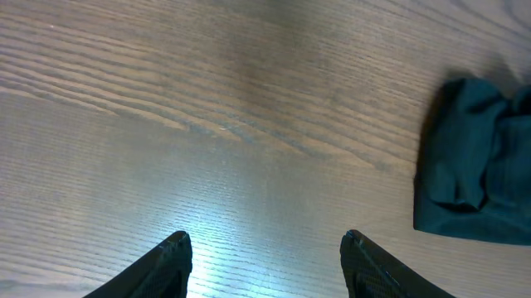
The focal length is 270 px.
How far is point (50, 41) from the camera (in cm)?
28.3
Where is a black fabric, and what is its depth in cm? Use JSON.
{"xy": [473, 189], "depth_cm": 30.3}
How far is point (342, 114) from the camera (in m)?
0.319
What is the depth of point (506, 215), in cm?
30.7
